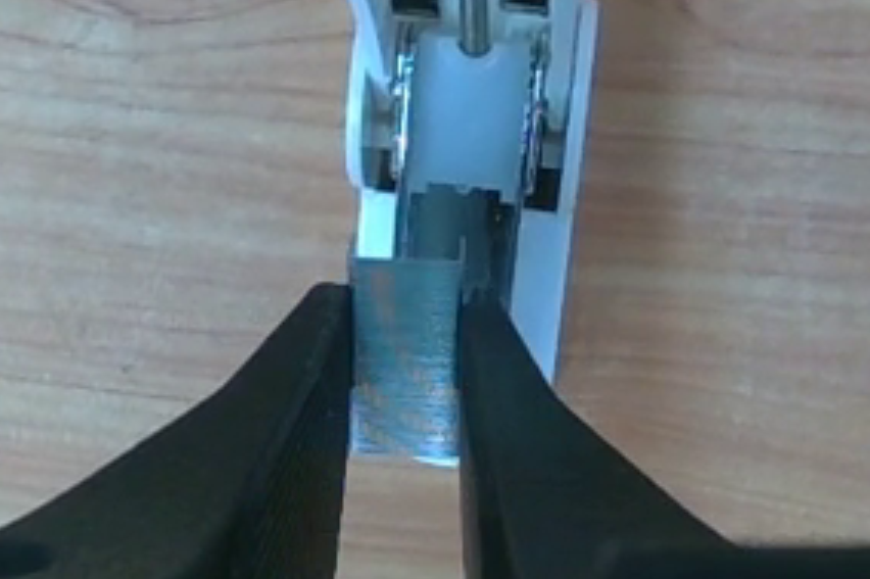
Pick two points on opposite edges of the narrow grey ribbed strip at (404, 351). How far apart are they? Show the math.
Physical span ≈ 2.3 cm
Edge pixels: (402, 457), (406, 258)
Apparent span = √((406 - 402)² + (457 - 258)²) = 199 px
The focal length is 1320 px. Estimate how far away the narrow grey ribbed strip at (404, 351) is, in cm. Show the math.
Depth = focal length × physical span / apparent span = 1320 × 2.3 / 199 = 15.3 cm
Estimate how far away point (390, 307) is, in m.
0.148
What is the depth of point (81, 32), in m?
0.176
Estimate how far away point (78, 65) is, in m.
0.178
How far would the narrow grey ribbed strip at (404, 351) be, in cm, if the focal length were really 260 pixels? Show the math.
Depth = focal length × physical span / apparent span = 260 × 2.3 / 199 = 3.0 cm
